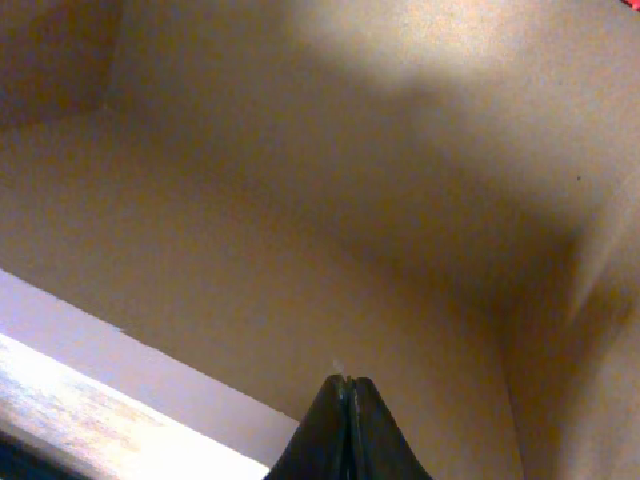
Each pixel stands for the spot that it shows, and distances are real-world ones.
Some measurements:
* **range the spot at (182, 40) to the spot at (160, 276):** 0.09 metres
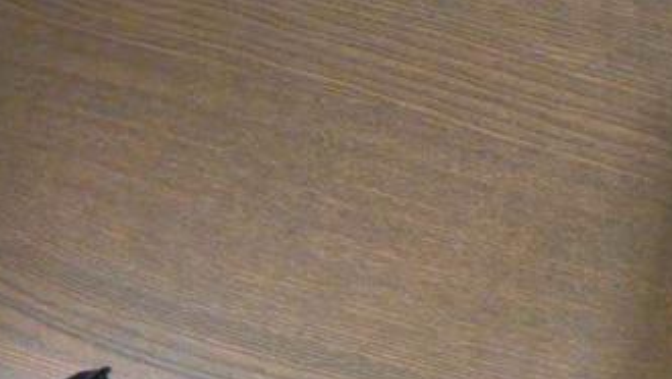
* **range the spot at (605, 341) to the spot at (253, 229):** 0.19 metres
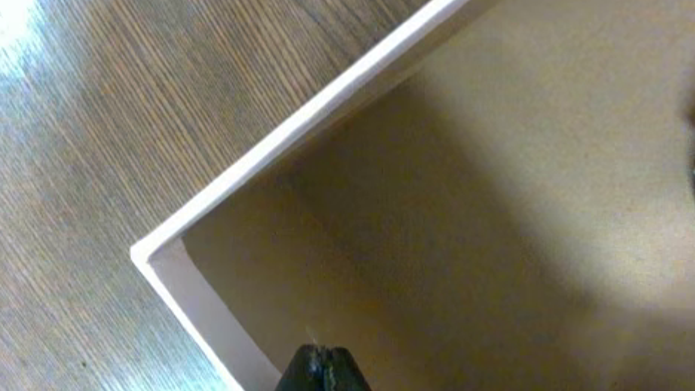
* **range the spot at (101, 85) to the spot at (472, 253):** 0.16 metres
